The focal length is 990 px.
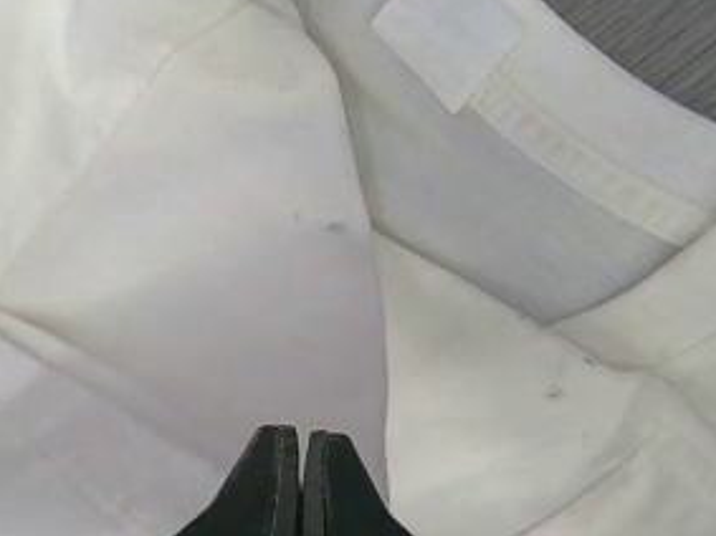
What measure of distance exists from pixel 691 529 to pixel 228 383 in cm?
12.0

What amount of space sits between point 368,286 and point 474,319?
2.8cm

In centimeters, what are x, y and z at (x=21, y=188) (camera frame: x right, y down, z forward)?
(-9.4, -2.2, 27.4)

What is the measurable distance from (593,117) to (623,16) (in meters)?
0.024

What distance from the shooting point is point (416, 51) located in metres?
0.247

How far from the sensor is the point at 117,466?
0.264 meters

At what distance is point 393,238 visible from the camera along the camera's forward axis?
25.8 cm

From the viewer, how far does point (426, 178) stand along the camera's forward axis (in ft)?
0.830

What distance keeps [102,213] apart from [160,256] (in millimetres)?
21

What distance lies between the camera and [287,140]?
0.824 feet

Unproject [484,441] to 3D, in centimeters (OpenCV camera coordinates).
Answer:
(3.2, 4.4, 25.1)

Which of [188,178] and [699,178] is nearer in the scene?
[699,178]

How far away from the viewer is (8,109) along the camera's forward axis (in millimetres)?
270

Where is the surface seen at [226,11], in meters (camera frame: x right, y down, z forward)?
(-0.033, -0.064, 0.251)

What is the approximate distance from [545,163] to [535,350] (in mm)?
46

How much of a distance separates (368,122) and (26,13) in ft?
0.315

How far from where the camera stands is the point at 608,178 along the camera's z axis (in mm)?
238

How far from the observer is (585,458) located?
0.244 m

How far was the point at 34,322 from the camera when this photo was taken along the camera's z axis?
0.895 feet
